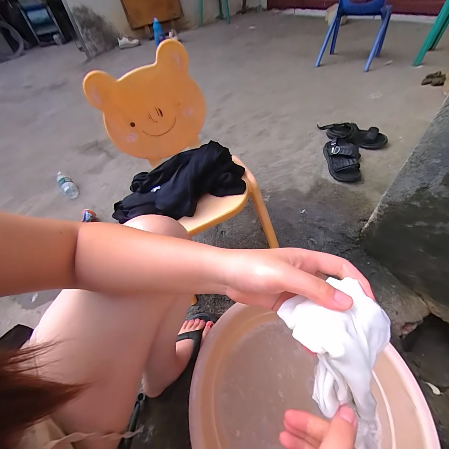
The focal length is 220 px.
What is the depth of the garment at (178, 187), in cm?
56.4
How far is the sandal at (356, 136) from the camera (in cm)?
91.2
